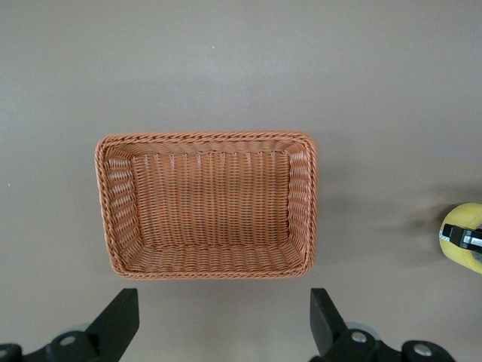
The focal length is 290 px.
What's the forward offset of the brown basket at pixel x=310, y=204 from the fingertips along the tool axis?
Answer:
approximately 302mm
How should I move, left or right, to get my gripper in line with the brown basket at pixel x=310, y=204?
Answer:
right
